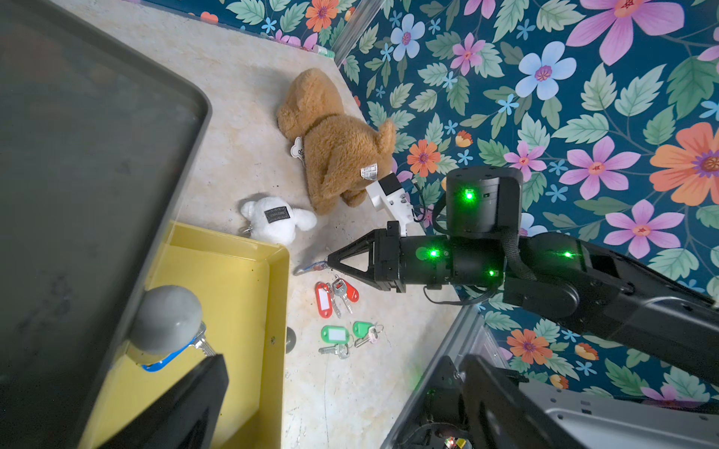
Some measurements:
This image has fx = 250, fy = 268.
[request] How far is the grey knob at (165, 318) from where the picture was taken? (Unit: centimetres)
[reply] roughly 11 cm
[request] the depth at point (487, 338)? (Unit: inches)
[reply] roughly 25 in
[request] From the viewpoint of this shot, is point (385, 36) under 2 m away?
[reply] yes
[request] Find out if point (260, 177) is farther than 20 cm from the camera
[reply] yes
